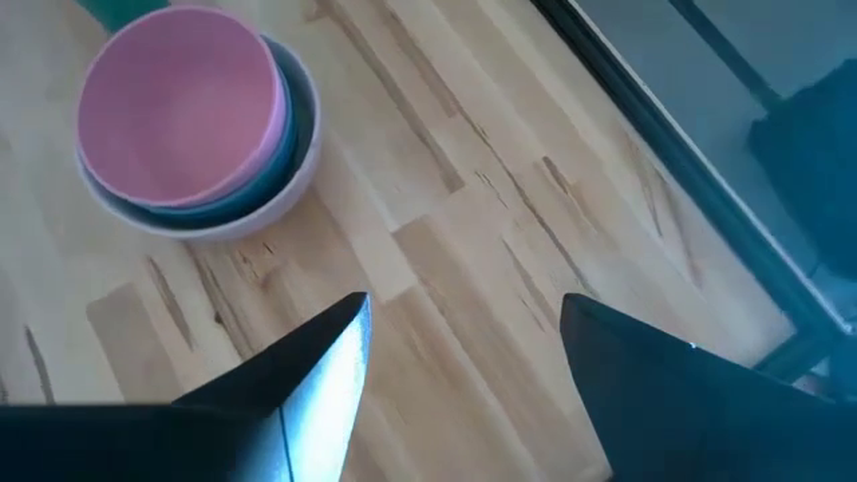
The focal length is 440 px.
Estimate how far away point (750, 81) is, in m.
1.490
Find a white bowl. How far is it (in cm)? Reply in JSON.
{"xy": [129, 213], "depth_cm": 31.6}
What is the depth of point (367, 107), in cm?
44.7
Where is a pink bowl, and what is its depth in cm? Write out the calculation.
Position in the image: (182, 106)
Edges: (79, 106), (285, 106)
Size in pixels = 285 - 79 = 206 px
True size ≈ 15.6 cm
Distance from the camera = focal length · true size / size in pixels = 440 · 15.6 / 206 = 33.3 cm
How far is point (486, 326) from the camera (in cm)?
39.6
